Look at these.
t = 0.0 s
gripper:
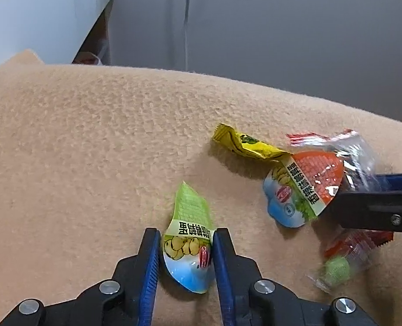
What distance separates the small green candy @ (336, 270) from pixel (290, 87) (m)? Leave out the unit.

0.660

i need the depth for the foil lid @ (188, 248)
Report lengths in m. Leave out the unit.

0.104

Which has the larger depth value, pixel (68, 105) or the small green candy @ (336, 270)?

pixel (68, 105)

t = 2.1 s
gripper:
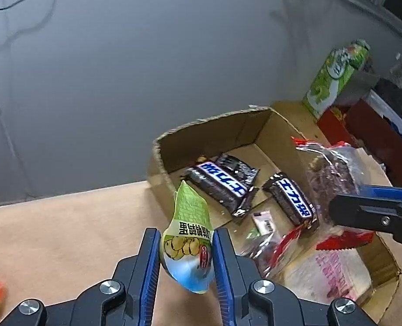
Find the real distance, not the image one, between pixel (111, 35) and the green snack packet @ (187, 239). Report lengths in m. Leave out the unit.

0.533

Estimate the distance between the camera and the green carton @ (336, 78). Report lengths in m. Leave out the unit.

0.777

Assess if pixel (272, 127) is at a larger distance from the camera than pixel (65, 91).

No.

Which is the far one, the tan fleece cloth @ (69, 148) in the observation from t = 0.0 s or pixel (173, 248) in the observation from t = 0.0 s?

tan fleece cloth @ (69, 148) in the observation from t = 0.0 s

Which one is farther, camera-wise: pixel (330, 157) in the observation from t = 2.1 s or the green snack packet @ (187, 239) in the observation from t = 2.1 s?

pixel (330, 157) in the observation from t = 2.1 s

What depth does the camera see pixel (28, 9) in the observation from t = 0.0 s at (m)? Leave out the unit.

0.193

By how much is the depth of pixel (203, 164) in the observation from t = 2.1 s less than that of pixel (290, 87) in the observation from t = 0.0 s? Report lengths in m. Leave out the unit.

0.424

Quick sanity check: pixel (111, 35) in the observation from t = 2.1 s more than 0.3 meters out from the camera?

Yes.

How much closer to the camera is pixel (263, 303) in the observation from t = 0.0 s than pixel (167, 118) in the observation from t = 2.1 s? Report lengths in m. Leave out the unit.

0.707

